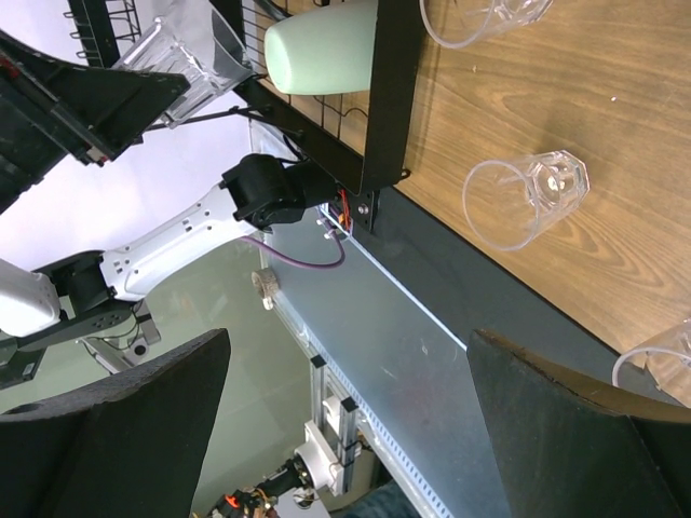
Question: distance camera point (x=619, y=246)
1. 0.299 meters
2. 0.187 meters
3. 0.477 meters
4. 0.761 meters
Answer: 1

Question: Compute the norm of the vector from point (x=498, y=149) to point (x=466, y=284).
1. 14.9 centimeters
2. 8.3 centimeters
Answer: 1

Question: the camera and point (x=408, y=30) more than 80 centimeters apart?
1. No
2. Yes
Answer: 1

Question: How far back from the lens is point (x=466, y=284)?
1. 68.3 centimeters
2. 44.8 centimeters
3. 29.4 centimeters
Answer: 2

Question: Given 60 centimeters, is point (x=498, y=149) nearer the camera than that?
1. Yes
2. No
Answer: 1

